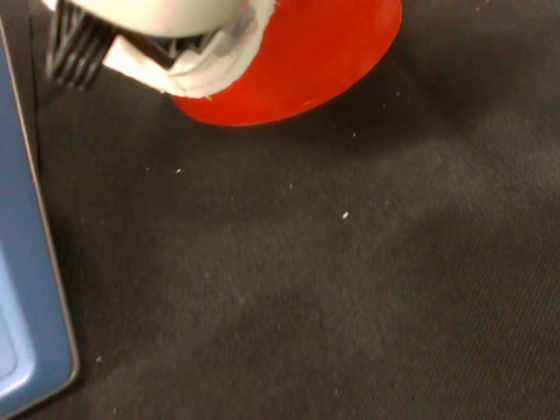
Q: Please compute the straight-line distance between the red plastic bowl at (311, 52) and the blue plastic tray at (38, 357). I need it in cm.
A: 10.9 cm
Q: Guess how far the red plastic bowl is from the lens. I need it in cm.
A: 16.0 cm
